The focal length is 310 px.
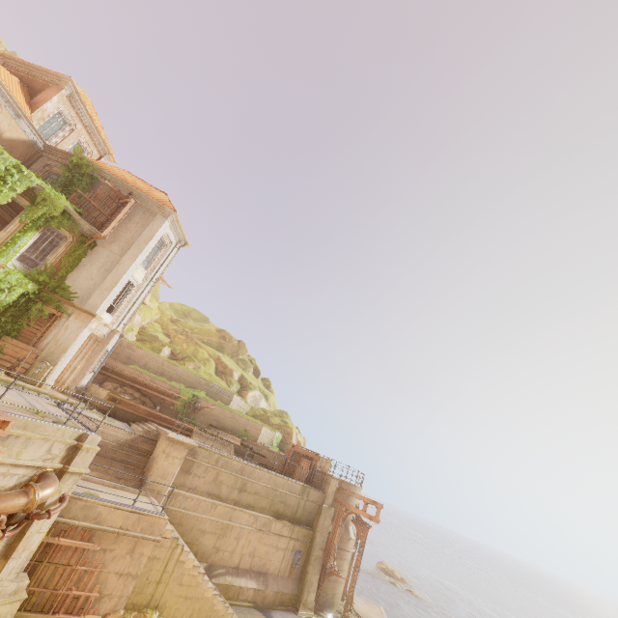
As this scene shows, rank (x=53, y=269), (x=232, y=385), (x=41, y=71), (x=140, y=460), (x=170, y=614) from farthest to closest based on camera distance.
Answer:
(x=232, y=385)
(x=41, y=71)
(x=53, y=269)
(x=140, y=460)
(x=170, y=614)

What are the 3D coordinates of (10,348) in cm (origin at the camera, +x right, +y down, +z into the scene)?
(-1538, 201, 1590)

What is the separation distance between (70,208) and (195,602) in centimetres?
2018

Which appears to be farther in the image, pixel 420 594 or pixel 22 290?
pixel 420 594

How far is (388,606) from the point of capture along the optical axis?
32781 millimetres

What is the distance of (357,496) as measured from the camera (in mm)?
19672

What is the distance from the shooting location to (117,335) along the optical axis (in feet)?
67.2

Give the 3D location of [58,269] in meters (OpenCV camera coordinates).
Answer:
(-14.46, -2.26, 17.83)

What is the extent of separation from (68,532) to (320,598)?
15536 millimetres

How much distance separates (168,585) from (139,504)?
3.14m

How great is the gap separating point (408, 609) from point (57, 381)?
4256 centimetres

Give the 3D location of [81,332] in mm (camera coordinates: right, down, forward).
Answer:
(-12764, 1328, 17344)

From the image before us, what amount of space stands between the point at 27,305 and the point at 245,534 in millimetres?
16944

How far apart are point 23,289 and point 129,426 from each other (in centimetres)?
928

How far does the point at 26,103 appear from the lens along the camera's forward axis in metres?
18.5

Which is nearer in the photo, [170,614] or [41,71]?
[170,614]

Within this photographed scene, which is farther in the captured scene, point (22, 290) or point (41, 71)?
point (41, 71)

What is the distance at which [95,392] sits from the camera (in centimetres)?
1894

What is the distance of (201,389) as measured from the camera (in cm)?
2523

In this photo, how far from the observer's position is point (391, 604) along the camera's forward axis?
3378 centimetres

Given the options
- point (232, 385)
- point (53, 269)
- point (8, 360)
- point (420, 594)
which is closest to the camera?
point (8, 360)

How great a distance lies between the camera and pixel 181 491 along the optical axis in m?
14.9

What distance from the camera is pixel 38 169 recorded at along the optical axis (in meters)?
19.6
